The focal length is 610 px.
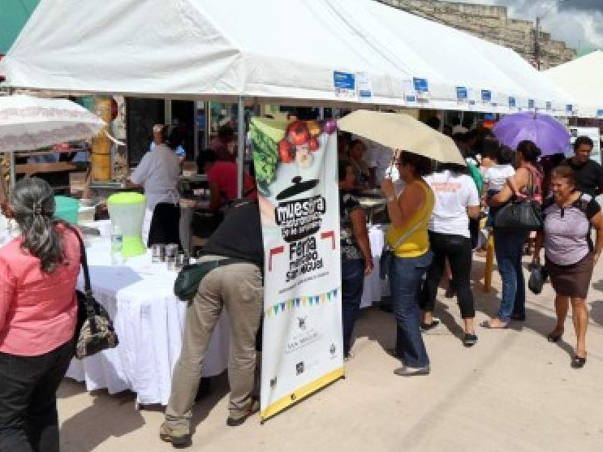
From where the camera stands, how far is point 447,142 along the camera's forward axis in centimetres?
450

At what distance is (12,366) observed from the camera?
2896mm

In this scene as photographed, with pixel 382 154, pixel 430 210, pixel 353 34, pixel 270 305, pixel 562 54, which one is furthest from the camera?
pixel 562 54

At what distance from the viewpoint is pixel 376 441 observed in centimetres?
381

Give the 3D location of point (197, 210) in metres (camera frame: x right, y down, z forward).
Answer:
(-1.03, -0.16, 6.30)

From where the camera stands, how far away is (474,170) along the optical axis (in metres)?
7.00

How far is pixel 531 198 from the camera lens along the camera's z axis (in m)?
5.49

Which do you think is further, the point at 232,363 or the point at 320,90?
the point at 320,90

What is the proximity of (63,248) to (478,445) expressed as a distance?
267 centimetres

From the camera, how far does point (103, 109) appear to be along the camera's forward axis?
13091mm

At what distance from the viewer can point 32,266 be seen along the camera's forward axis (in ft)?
9.22

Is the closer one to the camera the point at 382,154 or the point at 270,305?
the point at 270,305

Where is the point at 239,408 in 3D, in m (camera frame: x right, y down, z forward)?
(-0.39, 1.17, 3.98)

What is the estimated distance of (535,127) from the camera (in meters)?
7.62

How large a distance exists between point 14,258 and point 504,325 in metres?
4.55

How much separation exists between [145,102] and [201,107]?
1728 mm

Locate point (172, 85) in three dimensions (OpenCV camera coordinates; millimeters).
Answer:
(-939, -1038, 4608)

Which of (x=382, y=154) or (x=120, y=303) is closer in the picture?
(x=120, y=303)

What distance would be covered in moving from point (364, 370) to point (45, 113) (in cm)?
320

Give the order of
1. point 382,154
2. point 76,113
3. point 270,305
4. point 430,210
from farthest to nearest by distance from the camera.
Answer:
point 382,154 > point 76,113 > point 430,210 > point 270,305

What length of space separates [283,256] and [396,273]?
46.1 inches

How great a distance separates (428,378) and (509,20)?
1765 inches

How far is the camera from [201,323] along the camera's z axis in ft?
12.2
